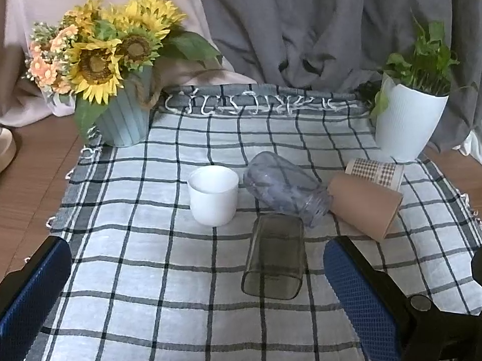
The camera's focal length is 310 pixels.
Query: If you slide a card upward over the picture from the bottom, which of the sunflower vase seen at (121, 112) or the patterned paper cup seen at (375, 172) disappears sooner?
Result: the patterned paper cup
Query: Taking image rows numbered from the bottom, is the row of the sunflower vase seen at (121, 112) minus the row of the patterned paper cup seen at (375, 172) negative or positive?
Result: positive
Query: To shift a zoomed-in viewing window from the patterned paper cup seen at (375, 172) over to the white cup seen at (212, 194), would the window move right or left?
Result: left
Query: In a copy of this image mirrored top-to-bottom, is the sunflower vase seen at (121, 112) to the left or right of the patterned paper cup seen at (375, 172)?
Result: left
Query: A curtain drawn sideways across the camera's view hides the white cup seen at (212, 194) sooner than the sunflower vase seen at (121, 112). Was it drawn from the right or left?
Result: right
